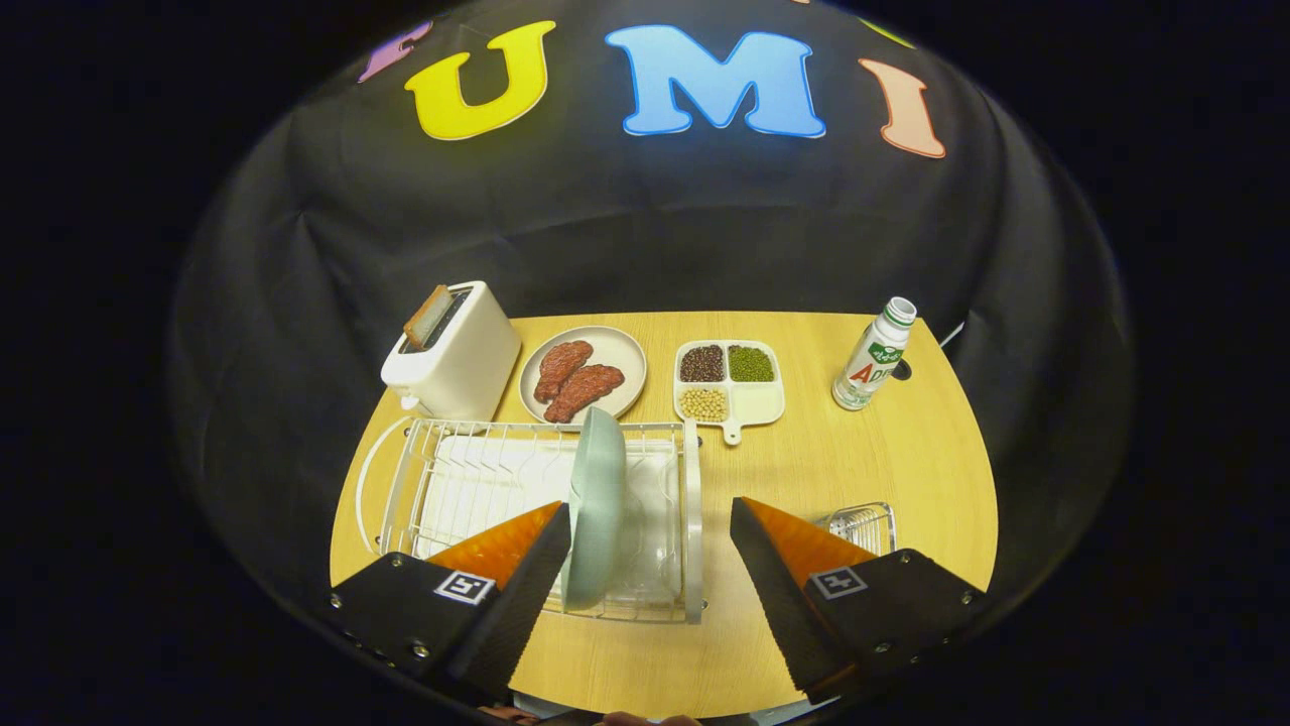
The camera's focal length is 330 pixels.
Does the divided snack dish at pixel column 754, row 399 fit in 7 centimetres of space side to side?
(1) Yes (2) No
2
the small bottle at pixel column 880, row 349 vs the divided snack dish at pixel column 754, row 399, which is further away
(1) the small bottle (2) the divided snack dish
2
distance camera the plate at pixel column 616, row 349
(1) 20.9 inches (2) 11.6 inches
1
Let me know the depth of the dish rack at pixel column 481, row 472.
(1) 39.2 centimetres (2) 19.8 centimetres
1
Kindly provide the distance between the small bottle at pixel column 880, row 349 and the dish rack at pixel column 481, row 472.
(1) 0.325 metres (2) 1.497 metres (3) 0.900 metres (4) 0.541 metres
4
